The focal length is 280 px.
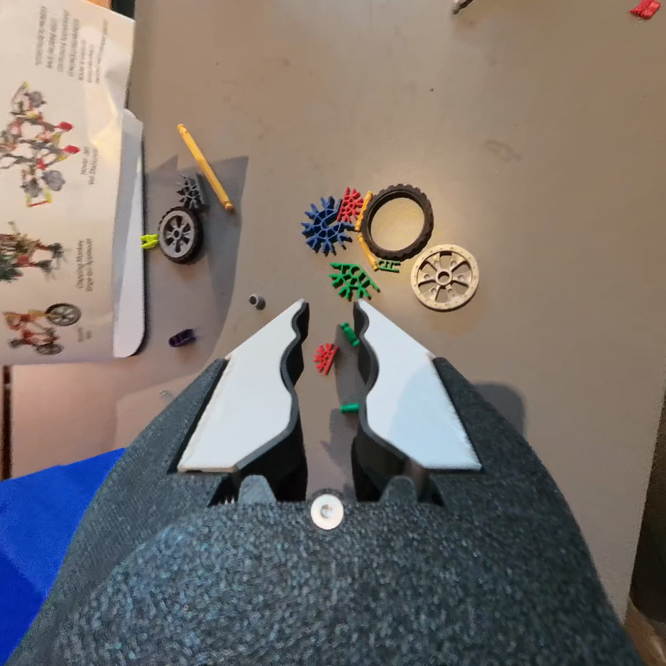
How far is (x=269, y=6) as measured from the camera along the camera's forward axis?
0.203 m

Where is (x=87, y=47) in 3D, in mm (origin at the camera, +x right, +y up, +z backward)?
(-116, 135, -132)

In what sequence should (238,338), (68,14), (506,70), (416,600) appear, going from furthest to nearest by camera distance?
1. (238,338)
2. (506,70)
3. (68,14)
4. (416,600)

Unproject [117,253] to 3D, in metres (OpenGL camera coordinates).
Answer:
(-0.156, 0.058, -0.202)

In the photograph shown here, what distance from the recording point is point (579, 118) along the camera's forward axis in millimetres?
147

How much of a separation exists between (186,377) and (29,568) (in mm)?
136

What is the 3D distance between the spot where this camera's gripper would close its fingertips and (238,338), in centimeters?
10.8

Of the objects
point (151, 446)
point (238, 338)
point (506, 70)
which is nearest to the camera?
point (151, 446)

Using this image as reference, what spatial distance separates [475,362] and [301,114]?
20.7 cm

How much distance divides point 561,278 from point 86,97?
0.258 metres

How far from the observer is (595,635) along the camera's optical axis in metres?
0.041

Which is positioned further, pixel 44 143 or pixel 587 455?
pixel 587 455

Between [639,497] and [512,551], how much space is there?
0.171 m

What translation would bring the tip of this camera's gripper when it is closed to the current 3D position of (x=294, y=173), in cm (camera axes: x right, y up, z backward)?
(-2.8, 10.0, -5.2)

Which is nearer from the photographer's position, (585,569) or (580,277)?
(585,569)

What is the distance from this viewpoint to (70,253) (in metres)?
0.139

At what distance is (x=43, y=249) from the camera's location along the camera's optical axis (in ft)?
0.443

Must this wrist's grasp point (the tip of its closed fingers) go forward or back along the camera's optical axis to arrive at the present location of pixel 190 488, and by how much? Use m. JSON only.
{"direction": "back", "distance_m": 0.093}

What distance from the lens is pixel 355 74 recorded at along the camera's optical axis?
7.28 inches

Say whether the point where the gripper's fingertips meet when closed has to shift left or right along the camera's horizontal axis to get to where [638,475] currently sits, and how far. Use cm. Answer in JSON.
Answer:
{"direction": "right", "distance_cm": 15.9}

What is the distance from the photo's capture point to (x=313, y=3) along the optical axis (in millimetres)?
192

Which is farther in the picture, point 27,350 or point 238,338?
point 238,338

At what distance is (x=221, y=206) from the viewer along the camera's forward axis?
0.225 m

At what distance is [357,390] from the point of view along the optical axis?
7.66 inches

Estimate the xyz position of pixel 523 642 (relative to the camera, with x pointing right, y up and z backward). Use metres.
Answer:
(0.026, -0.042, -0.038)

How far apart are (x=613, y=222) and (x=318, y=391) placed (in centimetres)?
19.5

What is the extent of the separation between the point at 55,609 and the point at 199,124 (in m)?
0.291
